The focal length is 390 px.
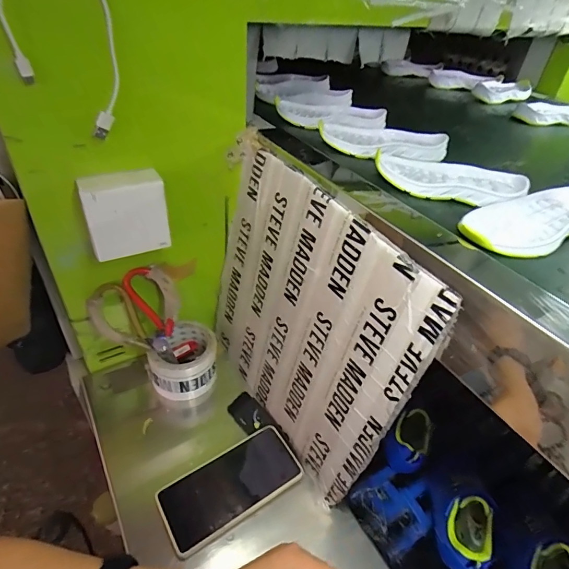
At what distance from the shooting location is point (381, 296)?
13.93 inches

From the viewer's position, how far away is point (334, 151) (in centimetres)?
50.3

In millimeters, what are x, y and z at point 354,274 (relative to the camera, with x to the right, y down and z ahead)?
(68, -9, 379)

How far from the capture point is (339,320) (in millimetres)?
410

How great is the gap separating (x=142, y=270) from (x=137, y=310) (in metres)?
0.082

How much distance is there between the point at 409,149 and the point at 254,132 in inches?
7.72

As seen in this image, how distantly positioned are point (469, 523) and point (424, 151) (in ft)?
1.463

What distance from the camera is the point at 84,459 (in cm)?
123.4

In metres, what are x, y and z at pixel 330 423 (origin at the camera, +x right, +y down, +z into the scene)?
(0.053, 0.160, 0.449)

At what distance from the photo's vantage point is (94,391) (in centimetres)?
61.7

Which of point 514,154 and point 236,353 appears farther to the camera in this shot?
point 514,154

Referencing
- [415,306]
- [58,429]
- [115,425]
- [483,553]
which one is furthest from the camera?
[58,429]

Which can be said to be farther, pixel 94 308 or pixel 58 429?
pixel 58 429

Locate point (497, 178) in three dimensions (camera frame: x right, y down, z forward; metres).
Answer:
(0.234, -0.116, 0.427)

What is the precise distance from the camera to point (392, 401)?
36.5 centimetres

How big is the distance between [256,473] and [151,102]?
71.3 cm

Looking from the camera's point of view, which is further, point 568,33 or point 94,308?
point 568,33

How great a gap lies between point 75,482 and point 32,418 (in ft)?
0.924

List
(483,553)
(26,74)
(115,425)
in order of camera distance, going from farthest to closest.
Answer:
(115,425) → (483,553) → (26,74)

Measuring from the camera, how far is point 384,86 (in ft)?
2.932

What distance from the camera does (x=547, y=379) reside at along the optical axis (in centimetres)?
59.4

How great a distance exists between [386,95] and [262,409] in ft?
2.350

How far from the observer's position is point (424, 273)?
31.7 cm
